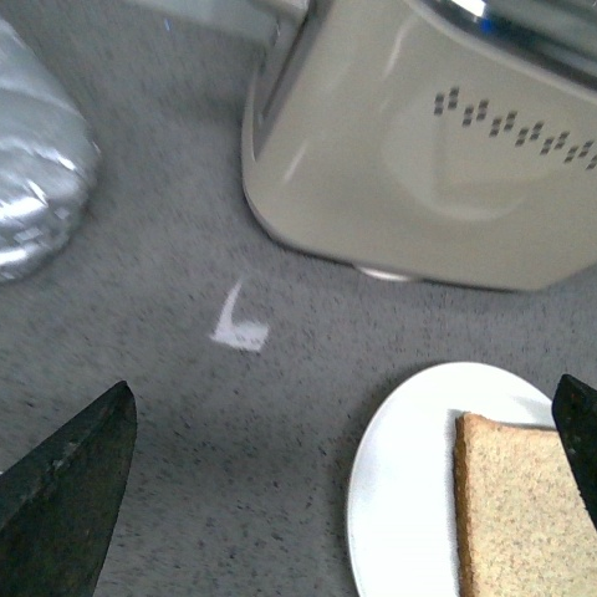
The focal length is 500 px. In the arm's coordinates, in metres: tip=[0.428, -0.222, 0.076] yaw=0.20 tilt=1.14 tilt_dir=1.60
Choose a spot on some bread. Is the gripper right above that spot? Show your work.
Bread: pixel (529, 540)
Going straight down, the gripper lands at: (177, 529)
Offset right in the picture ≈ 0.193 m
Offset up in the picture ≈ 0.004 m
Picture right, in the arm's axes = (cos(yaw), sin(yaw)) = (cos(0.20), sin(0.20)) = (0.980, 0.199)
Picture up, in the arm's axes = (-sin(yaw), cos(yaw)) = (-0.199, 0.980)
Move = offset right * picture right + offset up * picture up = 0.193 * (0.980, 0.199) + 0.004 * (-0.199, 0.980) = (0.188, 0.042) m
New position = tip + move = (0.428, -0.222) + (0.188, 0.042) = (0.616, -0.180) m
Length of the move = sqrt(0.188^2 + 0.042^2) = 0.193 m
Lined up (within 0.02 m)? 0.193 >= 0.02, so no
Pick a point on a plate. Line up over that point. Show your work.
Plate: pixel (401, 513)
Going straight down, the gripper lands at: (177, 529)
Offset right in the picture ≈ 0.117 m
Offset up in the picture ≈ 0.015 m
Picture right, in the arm's axes = (cos(yaw), sin(yaw)) = (cos(0.20), sin(0.20)) = (0.980, 0.199)
Picture up, in the arm's axes = (-sin(yaw), cos(yaw)) = (-0.199, 0.980)
Move = offset right * picture right + offset up * picture up = 0.117 * (0.980, 0.199) + 0.015 * (-0.199, 0.980) = (0.112, 0.038) m
New position = tip + move = (0.428, -0.222) + (0.112, 0.038) = (0.540, -0.184) m
Length of the move = sqrt(0.112^2 + 0.038^2) = 0.118 m
Lined up before moving (within 0.02 m)? 0.118 >= 0.02, so no
